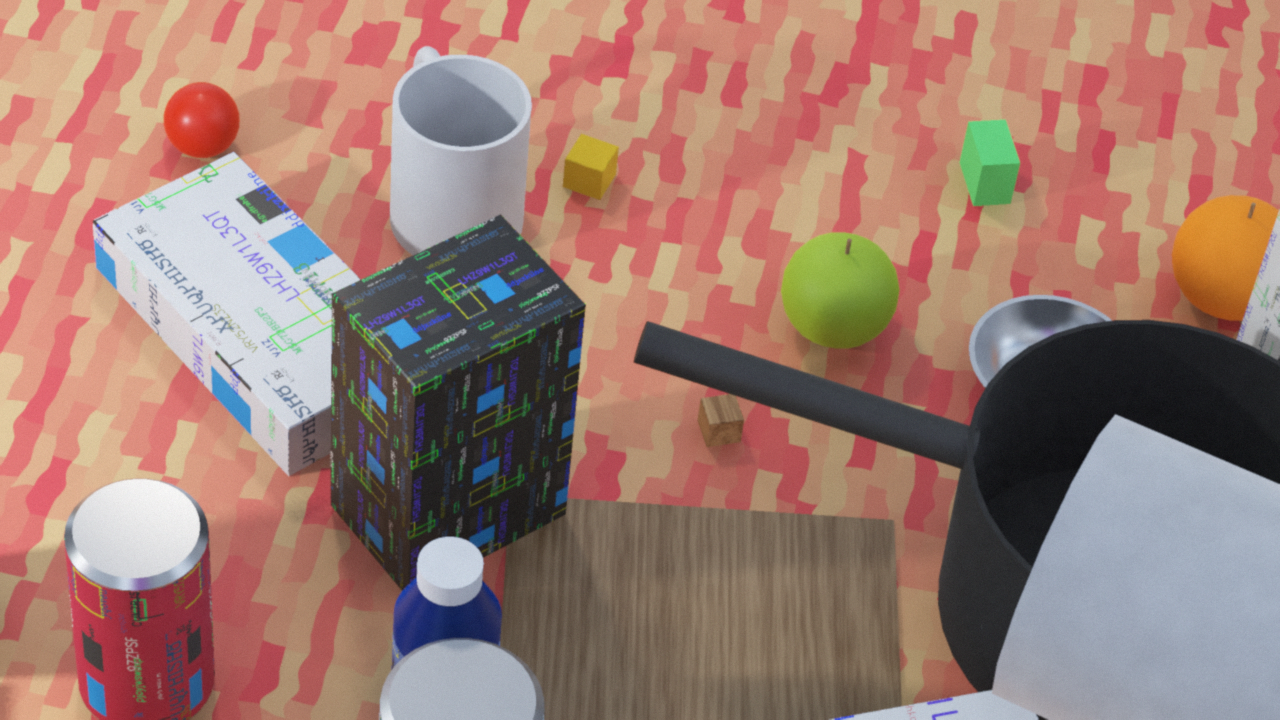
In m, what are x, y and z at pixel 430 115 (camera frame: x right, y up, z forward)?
(-0.117, 0.136, 1.725)

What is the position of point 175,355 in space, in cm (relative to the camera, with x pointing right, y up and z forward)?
(-24.9, 0.2, 166.2)

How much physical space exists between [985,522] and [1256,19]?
0.559 meters

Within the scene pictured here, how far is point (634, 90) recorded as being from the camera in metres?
1.826

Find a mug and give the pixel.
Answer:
(454,175)

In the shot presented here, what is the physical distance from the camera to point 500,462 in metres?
1.534

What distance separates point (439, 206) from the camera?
5.529ft

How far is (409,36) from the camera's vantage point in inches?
72.51

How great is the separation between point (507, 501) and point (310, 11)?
1.381ft

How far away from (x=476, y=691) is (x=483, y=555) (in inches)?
7.63

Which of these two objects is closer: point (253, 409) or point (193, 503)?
point (193, 503)

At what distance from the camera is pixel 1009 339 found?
1706 millimetres

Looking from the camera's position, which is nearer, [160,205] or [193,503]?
[193,503]

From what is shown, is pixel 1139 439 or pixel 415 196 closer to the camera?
pixel 1139 439

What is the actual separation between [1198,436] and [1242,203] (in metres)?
0.159

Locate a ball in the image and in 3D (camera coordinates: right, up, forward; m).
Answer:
(201, 120), at (-0.245, 0.134, 1.730)

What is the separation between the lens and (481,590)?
143.4 centimetres

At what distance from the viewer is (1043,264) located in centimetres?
175.7

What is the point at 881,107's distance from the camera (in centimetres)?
183.3
